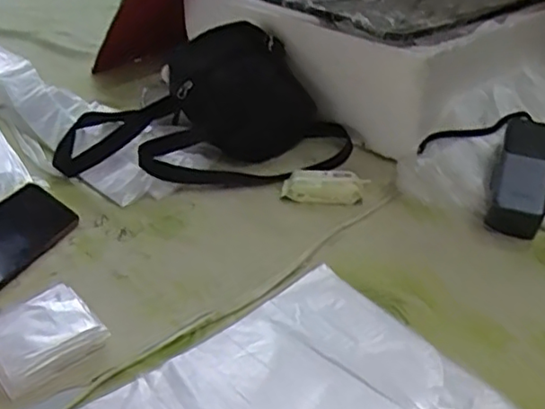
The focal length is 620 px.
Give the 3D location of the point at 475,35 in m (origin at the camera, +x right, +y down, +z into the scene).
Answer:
(0.243, -0.203, 0.772)

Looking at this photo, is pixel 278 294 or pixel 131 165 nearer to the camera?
pixel 278 294

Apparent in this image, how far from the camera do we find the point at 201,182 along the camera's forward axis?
78.3 cm

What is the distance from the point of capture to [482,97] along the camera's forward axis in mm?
797

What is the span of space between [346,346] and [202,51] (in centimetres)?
45.6

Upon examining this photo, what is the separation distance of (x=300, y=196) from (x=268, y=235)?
0.08 metres

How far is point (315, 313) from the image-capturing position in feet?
1.92

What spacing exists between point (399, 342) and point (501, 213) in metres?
0.21

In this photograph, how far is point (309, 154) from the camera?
834mm

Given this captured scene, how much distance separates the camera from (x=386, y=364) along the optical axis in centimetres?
53.4

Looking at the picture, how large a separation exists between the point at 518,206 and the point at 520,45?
28.7cm

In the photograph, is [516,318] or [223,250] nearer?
[516,318]

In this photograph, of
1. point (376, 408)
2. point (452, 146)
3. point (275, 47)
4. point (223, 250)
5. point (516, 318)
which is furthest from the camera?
point (275, 47)

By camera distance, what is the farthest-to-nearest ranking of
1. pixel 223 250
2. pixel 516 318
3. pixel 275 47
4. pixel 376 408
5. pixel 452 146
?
pixel 275 47
pixel 452 146
pixel 223 250
pixel 516 318
pixel 376 408

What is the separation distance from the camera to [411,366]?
532 millimetres

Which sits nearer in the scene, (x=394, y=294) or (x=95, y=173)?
(x=394, y=294)

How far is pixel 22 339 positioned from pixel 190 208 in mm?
274

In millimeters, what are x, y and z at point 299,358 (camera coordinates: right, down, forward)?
(23, 133, 543)

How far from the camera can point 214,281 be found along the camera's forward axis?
0.62 m

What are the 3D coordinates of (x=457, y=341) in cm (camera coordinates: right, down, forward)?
(16.5, 12.2, 57.2)

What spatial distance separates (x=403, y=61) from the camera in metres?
0.76

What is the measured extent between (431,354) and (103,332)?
0.29 m

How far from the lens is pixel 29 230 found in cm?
68.5
